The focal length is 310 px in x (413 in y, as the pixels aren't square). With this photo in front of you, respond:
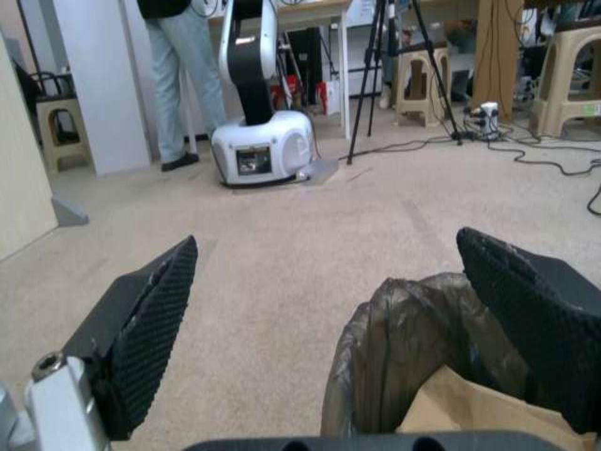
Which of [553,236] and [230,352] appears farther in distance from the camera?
[553,236]

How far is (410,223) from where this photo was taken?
1042 millimetres

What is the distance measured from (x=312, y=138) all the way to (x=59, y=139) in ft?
7.04

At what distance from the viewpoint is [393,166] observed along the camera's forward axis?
5.319 ft

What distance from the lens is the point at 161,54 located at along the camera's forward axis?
189.3 centimetres

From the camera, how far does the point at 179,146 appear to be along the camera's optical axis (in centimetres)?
206.8

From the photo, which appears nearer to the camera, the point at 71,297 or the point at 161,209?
the point at 71,297

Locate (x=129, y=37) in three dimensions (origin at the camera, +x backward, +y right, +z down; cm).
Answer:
(-201.2, -112.4, -95.7)

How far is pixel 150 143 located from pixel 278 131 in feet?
4.34

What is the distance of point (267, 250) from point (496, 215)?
0.77 metres

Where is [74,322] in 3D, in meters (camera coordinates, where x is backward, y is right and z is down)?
(-0.790, -0.583, 0.180)

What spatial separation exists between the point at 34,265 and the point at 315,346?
3.574 feet

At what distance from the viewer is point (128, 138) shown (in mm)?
2107

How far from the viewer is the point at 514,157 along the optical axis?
1.53 meters

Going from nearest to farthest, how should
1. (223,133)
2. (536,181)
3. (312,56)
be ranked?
(536,181) < (223,133) < (312,56)

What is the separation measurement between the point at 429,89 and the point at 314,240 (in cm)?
175.5

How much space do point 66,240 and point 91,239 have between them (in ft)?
0.38

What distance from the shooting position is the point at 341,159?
1.83 m

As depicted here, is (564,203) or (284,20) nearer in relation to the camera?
(564,203)

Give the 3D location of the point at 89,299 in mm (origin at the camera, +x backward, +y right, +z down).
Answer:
(-867, -597, 149)

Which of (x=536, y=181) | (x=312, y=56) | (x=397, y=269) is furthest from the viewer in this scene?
(x=312, y=56)

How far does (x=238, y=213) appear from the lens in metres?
1.28

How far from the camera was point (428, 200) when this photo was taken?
1184 mm
